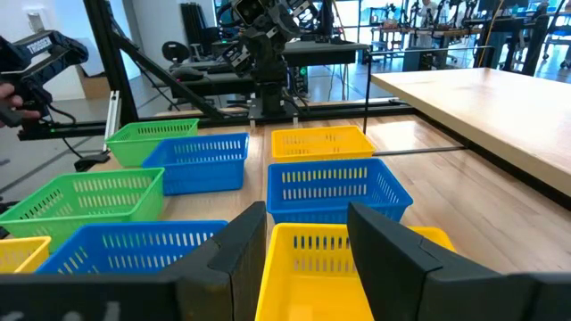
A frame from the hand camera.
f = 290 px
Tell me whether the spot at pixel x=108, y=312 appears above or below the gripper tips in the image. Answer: Below.
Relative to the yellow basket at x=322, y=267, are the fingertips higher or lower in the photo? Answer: Higher.
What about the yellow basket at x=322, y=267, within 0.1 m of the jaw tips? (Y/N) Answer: N.
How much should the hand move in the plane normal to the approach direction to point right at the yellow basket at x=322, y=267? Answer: 0.026 m right, 0.138 m down.
